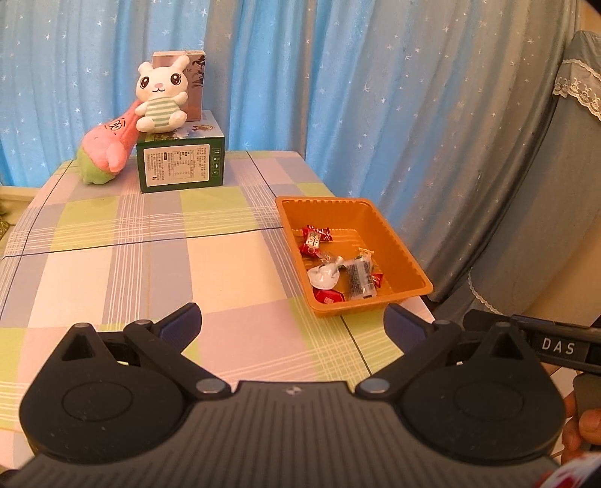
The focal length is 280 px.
closer one? the point at (512, 383) / the point at (392, 345)
point at (512, 383)
quick check: the point at (492, 350) or the point at (439, 189) closer to cam?
point at (492, 350)
In three-dimensional space, how far apart are the point at (512, 383) and the point at (392, 345)? Use metres. Digits only.
0.39
Tell me how far into the scene the point at (341, 189) sits, measured from the camera. Use metres. Digits only.
1.09
